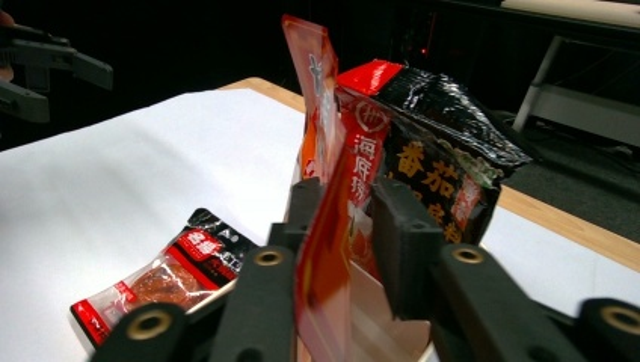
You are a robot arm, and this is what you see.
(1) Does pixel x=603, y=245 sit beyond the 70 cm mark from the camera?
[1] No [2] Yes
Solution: 1
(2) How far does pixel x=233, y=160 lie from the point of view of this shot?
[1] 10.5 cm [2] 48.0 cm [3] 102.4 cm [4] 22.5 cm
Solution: 2
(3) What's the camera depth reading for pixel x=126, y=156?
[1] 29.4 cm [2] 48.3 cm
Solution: 2
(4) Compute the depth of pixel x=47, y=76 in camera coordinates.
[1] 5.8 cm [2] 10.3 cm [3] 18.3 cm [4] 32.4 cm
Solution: 4
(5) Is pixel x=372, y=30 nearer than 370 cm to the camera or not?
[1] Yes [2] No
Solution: 1
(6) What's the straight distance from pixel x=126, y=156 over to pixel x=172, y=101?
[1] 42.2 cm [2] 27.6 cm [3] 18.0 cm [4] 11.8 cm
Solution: 3
